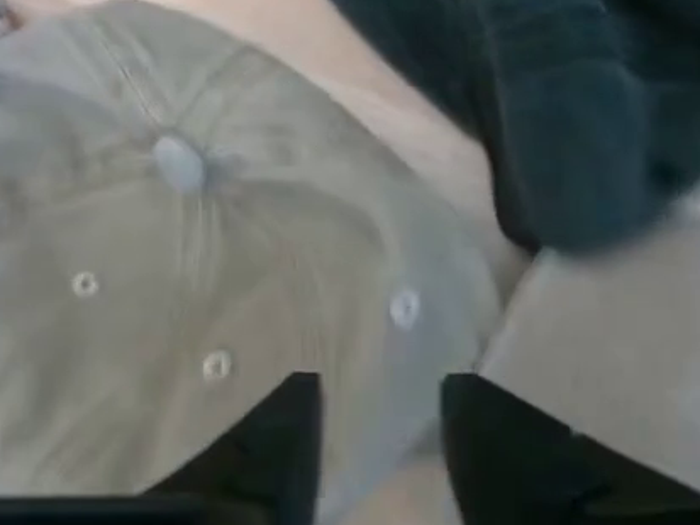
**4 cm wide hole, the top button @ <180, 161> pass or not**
Yes.

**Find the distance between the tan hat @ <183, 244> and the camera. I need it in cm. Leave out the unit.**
18.2

